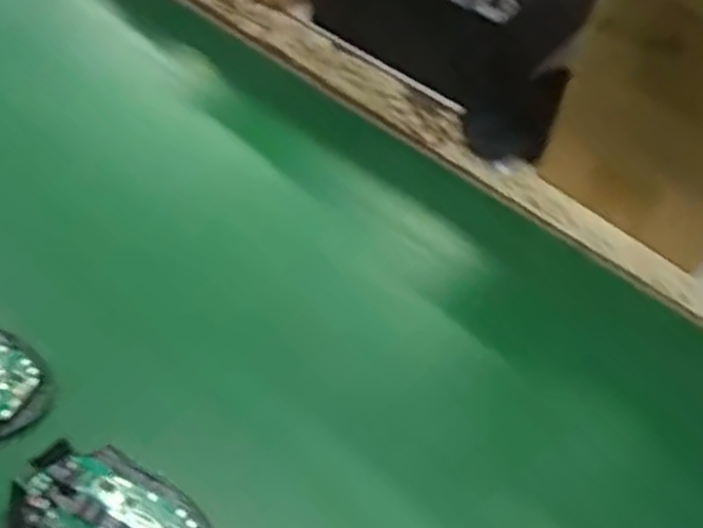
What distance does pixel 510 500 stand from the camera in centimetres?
54.3

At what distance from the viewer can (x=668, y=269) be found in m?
0.564

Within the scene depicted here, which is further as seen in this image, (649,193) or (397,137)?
(397,137)

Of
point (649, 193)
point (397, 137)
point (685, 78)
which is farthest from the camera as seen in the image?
point (397, 137)

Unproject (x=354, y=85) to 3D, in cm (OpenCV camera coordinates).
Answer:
(0.2, -14.5, 67.4)

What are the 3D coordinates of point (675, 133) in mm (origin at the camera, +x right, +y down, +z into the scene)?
(196, -79, 516)

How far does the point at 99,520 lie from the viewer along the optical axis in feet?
1.465

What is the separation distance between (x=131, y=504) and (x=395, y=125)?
348 millimetres

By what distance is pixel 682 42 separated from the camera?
0.484 m

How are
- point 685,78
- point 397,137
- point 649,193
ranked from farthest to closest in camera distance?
point 397,137, point 649,193, point 685,78

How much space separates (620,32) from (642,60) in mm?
22

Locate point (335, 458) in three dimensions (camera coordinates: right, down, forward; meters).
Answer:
(-0.012, 0.141, 0.589)

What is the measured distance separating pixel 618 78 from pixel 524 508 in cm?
27.8

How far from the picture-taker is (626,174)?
0.548 m

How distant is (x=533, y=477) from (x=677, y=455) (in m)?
0.088

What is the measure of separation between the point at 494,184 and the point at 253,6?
28.4 centimetres

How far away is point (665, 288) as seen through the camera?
55.8 centimetres

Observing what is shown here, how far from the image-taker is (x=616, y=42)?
1.677ft

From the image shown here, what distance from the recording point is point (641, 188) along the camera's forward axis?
547 millimetres

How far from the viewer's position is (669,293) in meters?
0.557

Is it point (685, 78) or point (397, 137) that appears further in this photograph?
point (397, 137)

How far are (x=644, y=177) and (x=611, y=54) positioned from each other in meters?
0.082
